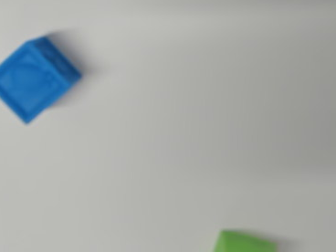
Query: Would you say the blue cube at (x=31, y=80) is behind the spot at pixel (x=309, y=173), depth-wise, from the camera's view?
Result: nope
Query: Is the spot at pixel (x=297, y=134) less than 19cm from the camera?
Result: nope
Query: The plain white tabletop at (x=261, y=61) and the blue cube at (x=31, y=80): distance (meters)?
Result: Best guess: 0.214m.
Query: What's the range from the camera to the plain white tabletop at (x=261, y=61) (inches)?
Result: About 17.4in from the camera.
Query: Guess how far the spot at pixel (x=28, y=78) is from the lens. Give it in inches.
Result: 16.0in or so.
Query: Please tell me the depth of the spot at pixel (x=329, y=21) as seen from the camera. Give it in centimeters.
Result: Close to 43.0cm.
